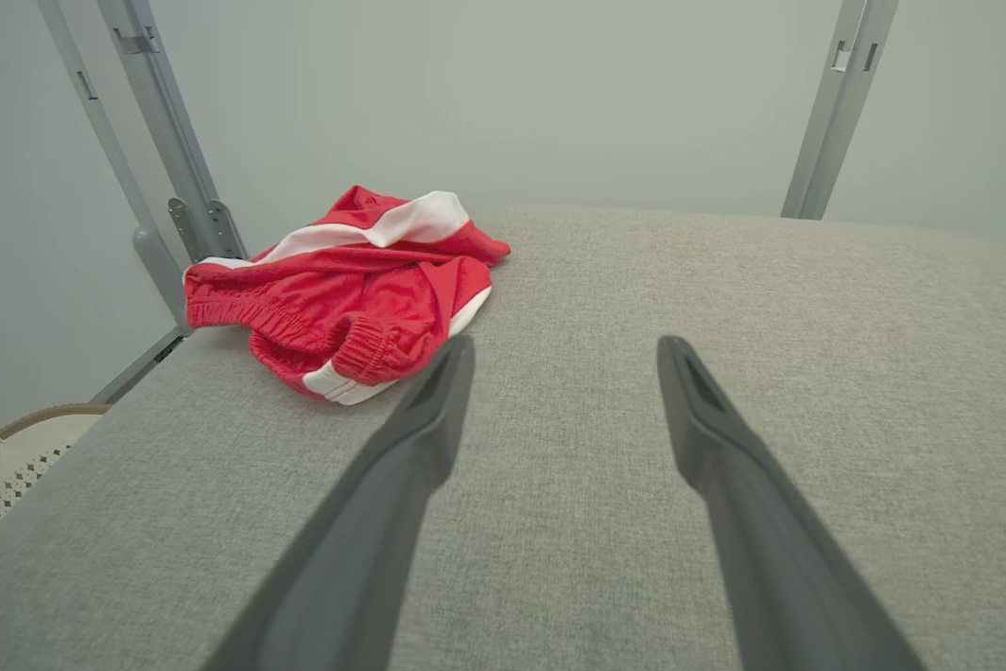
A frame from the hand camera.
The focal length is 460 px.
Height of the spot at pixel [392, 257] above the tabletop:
0.02 meters
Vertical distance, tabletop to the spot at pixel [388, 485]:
0.12 meters
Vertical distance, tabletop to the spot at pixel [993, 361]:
0.00 meters
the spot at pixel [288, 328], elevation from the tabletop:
0.02 meters
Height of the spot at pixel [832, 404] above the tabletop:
0.00 meters
